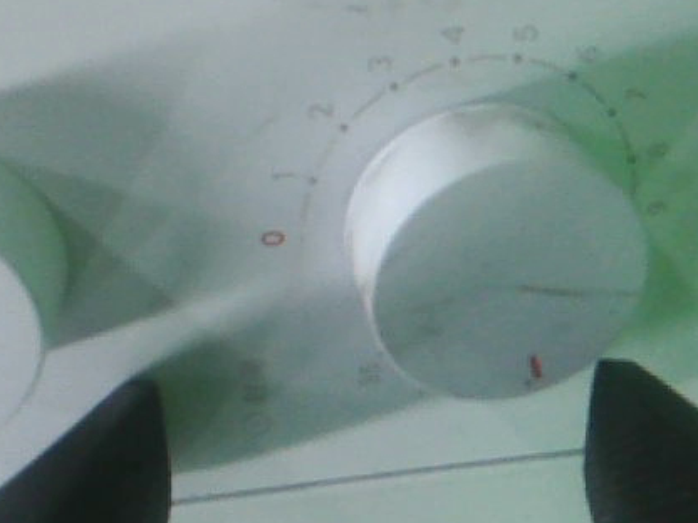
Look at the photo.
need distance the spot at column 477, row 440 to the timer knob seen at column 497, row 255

My estimate is 4.7cm.

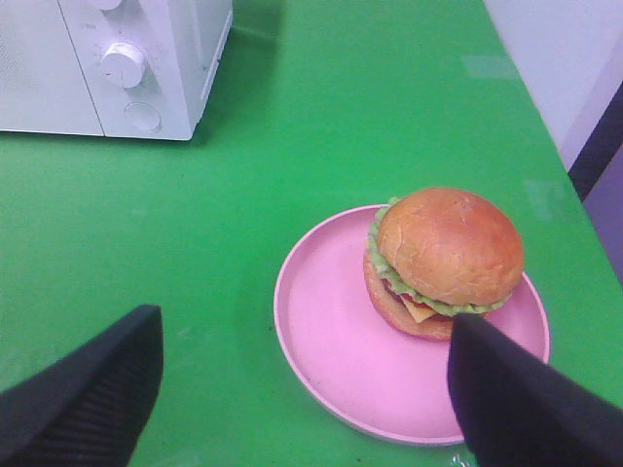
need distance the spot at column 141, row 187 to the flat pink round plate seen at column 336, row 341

My estimate is 25.1cm.

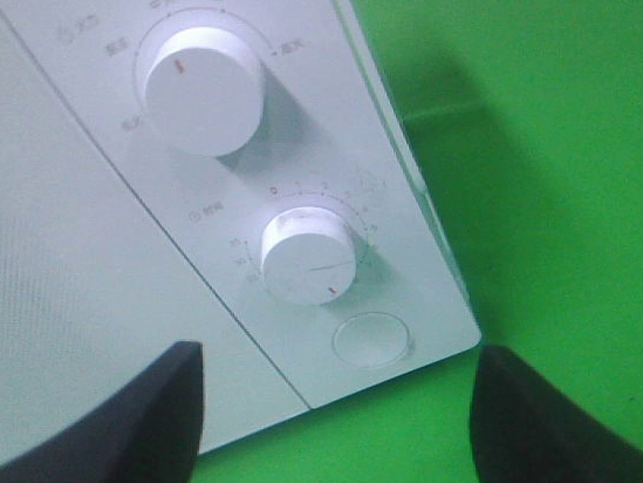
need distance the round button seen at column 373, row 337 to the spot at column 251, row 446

My estimate is 10.3cm.

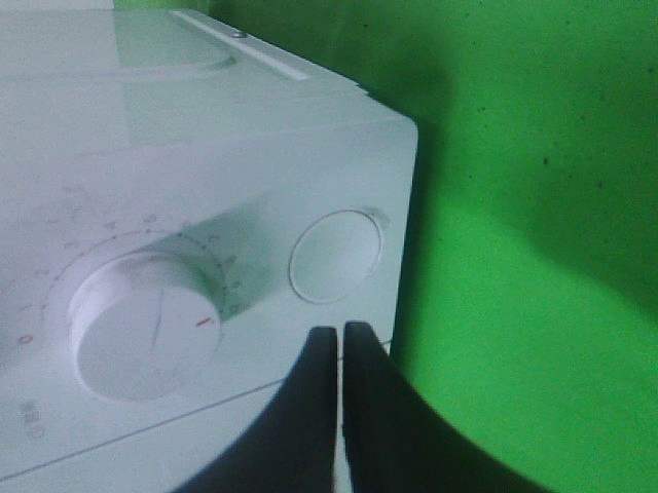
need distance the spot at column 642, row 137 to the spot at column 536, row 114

My estimate is 3.1cm.

